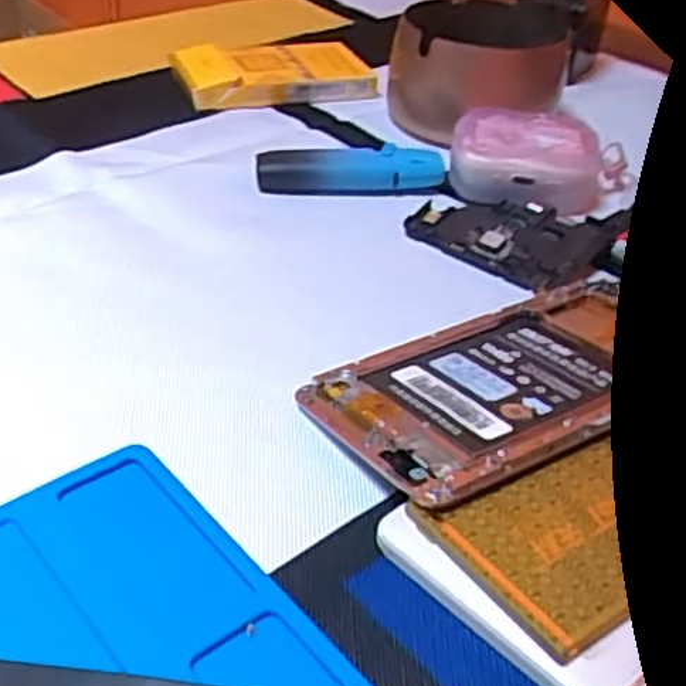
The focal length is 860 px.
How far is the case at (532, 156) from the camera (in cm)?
37.8
